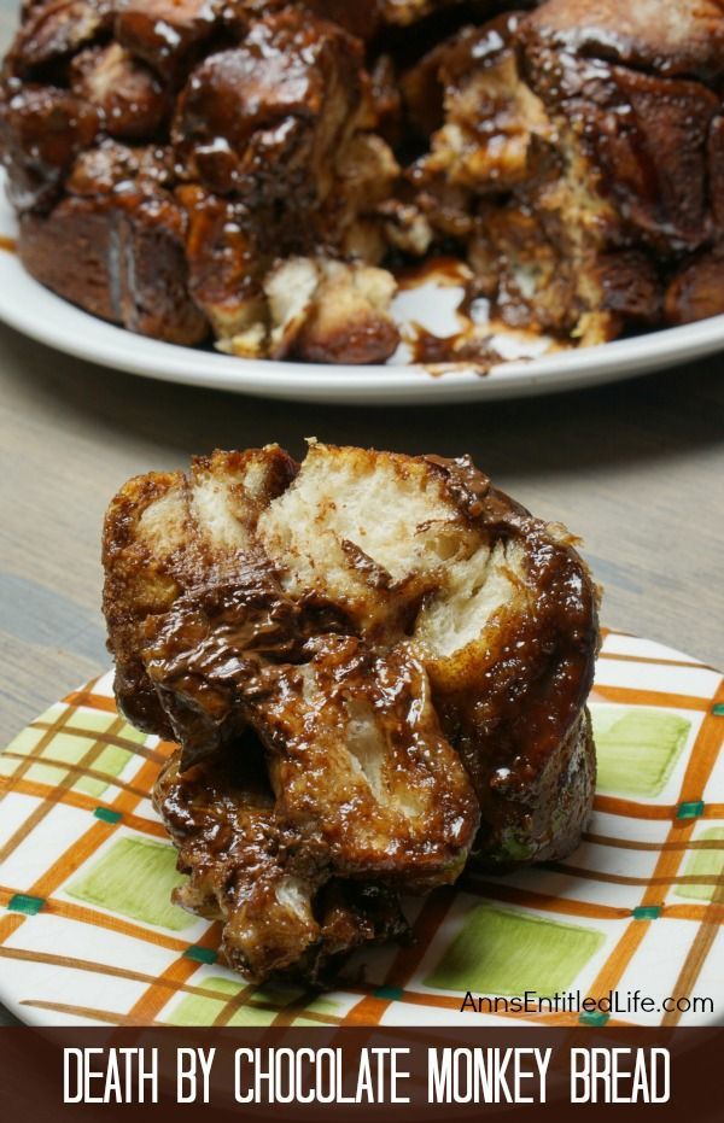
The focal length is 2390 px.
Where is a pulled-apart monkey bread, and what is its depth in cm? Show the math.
Pixel: (346, 684)
Edge pixels: (263, 449), (422, 890)
Span in the image = √((422 - 263)² + (890 - 449)²) = 469 px
Physical span ≈ 9.0 cm
Depth = focal length × physical span / span in the image = 2390 × 9.0 / 469 = 45.9 cm
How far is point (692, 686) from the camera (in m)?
0.521
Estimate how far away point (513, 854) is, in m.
0.469
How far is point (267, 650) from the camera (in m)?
0.453
